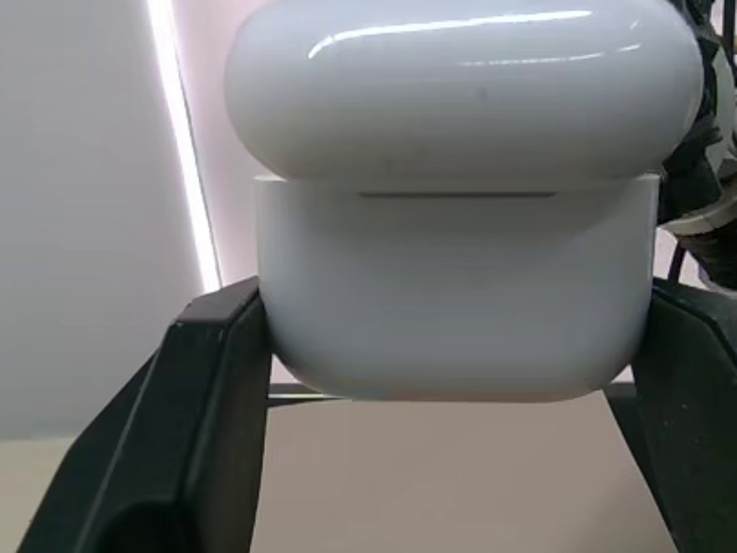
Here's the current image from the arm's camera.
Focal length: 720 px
(1) Locate a white case and estimate the distance from the camera (cm). Answer "none" if you can't see it.
Solution: x=455, y=214, 8.5 centimeters
(2) Checking: how far is the spot at pixel x=539, y=272 from my camera right now, in cm? Digits only.
Solution: 8.6
